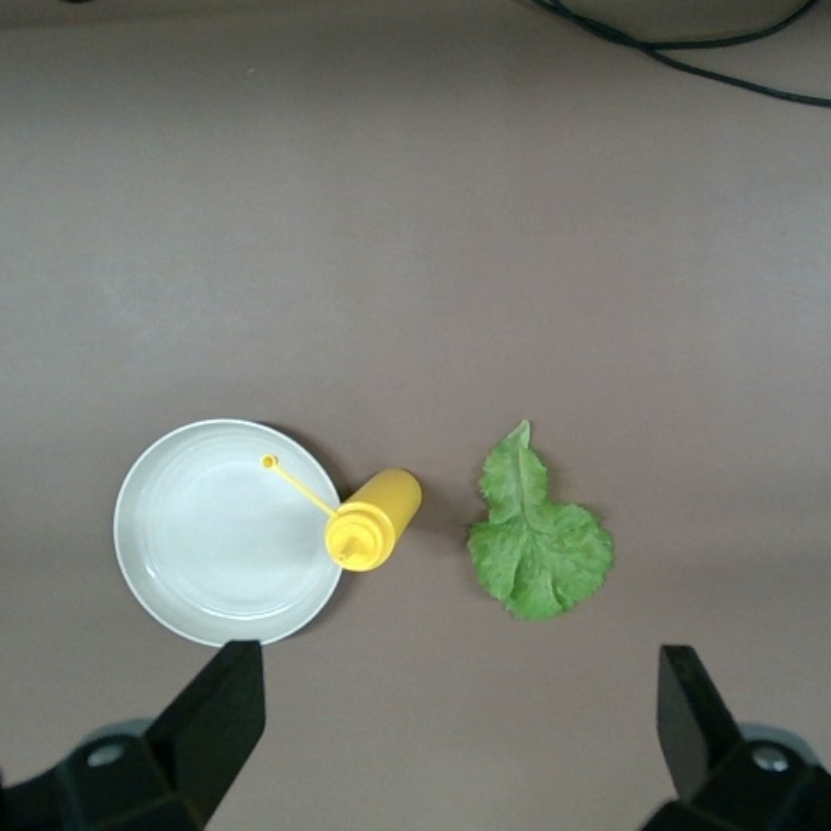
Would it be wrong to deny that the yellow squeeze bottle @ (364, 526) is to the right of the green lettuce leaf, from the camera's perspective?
no
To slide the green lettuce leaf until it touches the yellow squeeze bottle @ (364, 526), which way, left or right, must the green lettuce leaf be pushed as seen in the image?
left
